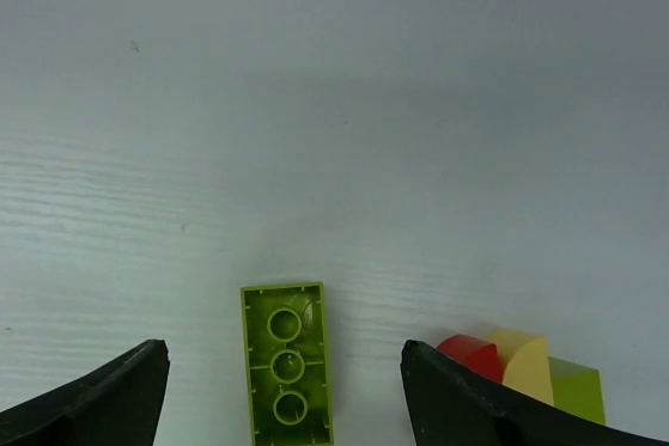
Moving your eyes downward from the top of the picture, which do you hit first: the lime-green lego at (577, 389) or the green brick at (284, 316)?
the green brick
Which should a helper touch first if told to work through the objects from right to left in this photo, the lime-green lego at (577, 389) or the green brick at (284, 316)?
the lime-green lego
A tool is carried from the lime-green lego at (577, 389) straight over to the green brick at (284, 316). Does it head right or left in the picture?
left
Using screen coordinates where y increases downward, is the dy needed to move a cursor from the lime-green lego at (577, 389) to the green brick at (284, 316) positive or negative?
negative
